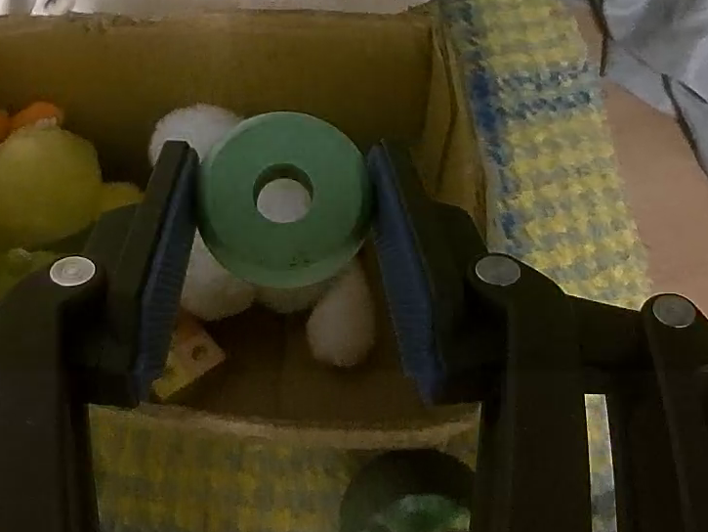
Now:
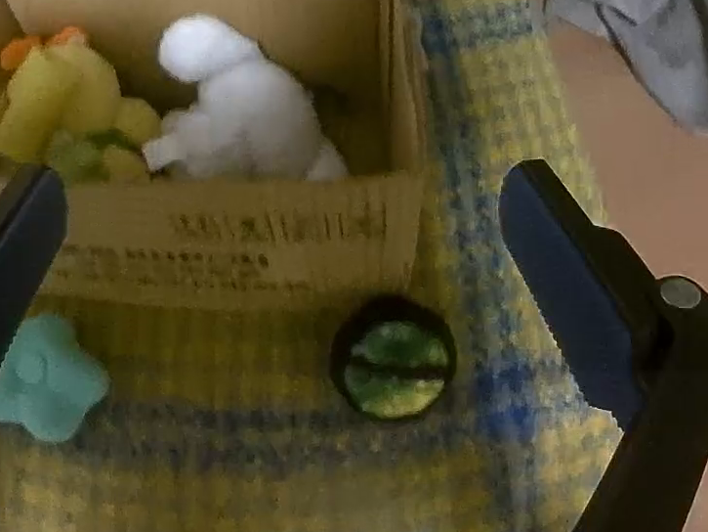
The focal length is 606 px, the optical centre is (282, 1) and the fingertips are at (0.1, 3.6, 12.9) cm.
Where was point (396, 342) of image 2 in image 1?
[420, 515]
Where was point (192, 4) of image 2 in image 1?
[192, 86]
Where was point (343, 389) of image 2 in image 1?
out of view
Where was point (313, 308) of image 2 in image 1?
[325, 448]
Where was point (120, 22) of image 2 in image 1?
[102, 99]
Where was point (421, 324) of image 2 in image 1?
[451, 493]
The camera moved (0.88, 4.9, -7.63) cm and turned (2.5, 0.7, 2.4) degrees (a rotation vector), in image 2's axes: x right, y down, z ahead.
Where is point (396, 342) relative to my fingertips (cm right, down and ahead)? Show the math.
In image 1: (420, 515)
Lens distortion: too large to triangulate
Estimated depth ≈ 23.1 cm
Right of the camera ≈ 5.0 cm
Down from the camera ≈ 14.9 cm
From the fingertips = (right, down, depth) − fingertips = (5.0, 14.9, 23.1) − (0.1, 3.6, 12.9) = (4.9, 11.3, 10.2) cm
Between the fingers? no
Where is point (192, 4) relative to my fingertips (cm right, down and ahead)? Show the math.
In image 1: (192, 86)
Lens distortion: small
Without the rotation = (192, 86) rotated by (-2.5, -0.7, -2.4) degrees = (188, 117)
Shift in y = 117 − 4 = 113 px
Pixels from centre = 117 − 1 = 116 px
Depth = (focal length × move down − pixels from centre × move ahead) ÷ shift = (606 × 4.9 − 116 × (-7.63)) ÷ 113 = (2969.4 − (-885.08)) ÷ 113 = 3854.48 ÷ 113 = 34.1 cm
Right of the camera = (x − centre x) × depth ÷ focal length = (192 − 282) × 34.1 ÷ 606 = -5.1 cm
Down from the camera = (y − centre y) × depth ÷ focal length = (4 − 1) × 34.1 ÷ 606 = 0.2 cm
From the fingertips = (right, down, depth) − fingertips = (-5.1, 0.2, 34.1) − (0.1, 3.6, 12.9) = (-5.2, -3.4, 21.2) cm
Between the fingers? no
